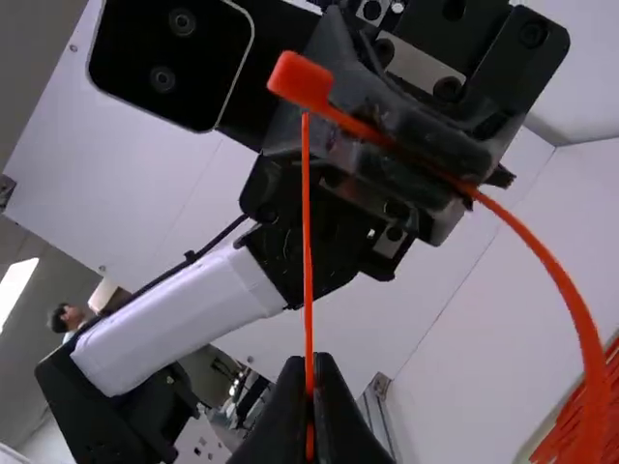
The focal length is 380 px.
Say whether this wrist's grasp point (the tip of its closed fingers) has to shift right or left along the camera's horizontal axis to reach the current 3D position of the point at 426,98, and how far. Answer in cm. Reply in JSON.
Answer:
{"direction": "right", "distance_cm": 3.2}

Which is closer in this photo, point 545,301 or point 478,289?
point 545,301

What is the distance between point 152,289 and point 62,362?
0.290ft

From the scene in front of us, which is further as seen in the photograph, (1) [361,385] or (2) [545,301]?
(1) [361,385]

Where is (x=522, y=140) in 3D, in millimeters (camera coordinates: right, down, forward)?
(447, -202, 794)

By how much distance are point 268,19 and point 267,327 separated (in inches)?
30.98

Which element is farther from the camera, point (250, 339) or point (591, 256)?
point (250, 339)

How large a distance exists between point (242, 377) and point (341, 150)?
2.227m

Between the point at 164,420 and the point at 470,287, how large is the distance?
0.652 meters

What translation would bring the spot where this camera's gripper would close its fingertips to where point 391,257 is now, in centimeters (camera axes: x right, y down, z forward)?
(3.1, -2.6, 5.6)

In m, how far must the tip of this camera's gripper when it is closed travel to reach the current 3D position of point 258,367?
0.831

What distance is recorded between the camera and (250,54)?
0.126 metres

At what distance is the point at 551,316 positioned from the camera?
1.749ft

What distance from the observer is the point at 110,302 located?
2.864 m

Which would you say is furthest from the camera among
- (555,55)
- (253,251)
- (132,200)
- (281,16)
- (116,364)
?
(132,200)

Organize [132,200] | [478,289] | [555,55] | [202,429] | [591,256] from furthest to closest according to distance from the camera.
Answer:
[132,200]
[478,289]
[591,256]
[202,429]
[555,55]

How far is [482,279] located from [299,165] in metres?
0.737

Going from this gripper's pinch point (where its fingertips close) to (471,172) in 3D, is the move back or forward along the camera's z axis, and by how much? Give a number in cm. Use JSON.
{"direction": "back", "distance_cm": 4.3}

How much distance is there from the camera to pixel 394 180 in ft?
0.180

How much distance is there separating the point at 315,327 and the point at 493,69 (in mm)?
787

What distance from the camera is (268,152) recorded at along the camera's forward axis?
0.120 m

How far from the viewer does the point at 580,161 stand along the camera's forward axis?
687mm

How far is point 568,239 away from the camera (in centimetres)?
59.6

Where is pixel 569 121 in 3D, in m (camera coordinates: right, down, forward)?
(0.492, -0.220, 0.715)

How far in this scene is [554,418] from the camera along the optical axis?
432mm

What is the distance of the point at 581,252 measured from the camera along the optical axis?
1.813ft

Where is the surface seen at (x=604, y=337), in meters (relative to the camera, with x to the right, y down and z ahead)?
(0.343, 0.118, 0.438)
